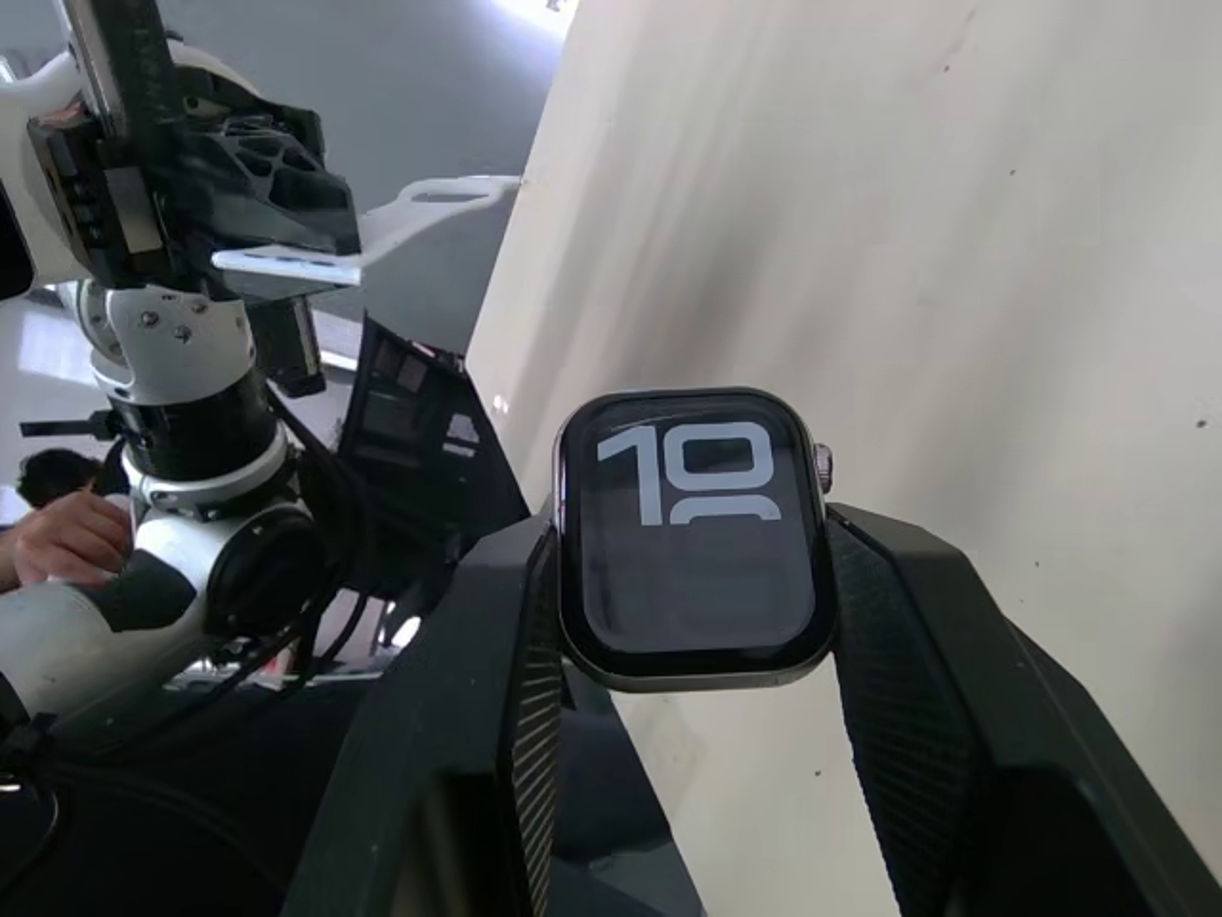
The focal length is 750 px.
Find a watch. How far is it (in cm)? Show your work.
Position in the image: (690, 537)
Endpoints: (688, 389), (702, 691)
Size in pixels = √((702 - 688)² + (691 - 389)²) = 302 px
Real size ≈ 4.1 cm
Depth = focal length · real size / size in pixels = 750 · 4.1 / 302 = 10.2 cm
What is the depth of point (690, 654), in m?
0.088
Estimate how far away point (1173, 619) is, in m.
0.115
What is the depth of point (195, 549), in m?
0.312
